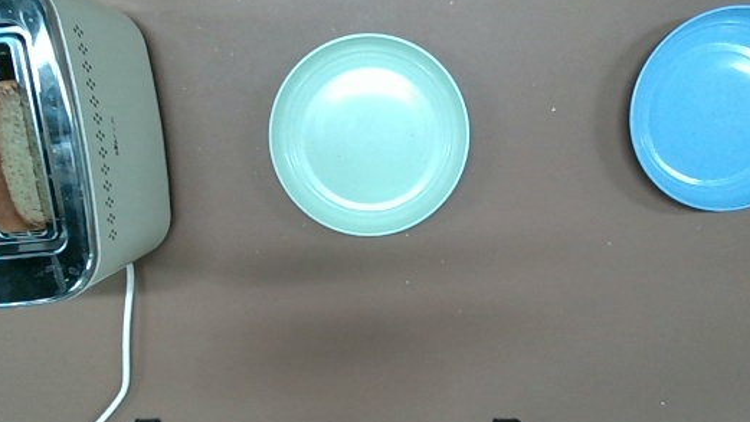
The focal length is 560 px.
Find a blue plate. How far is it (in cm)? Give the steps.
Position in the image: (723, 118)
Endpoints: (724, 7), (724, 209)
Span in the image = 209 - 7 = 202 px
Physical span ≈ 19.9 cm
Distance from the camera = focal length · physical span / span in the image = 560 · 19.9 / 202 = 55.2 cm
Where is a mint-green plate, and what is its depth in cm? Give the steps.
Position in the image: (367, 115)
Endpoints: (369, 35), (369, 235)
Span in the image = 235 - 35 = 200 px
Physical span ≈ 19.9 cm
Distance from the camera = focal length · physical span / span in the image = 560 · 19.9 / 200 = 55.7 cm
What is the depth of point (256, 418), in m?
0.64
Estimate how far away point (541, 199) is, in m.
0.59
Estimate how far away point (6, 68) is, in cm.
40.7
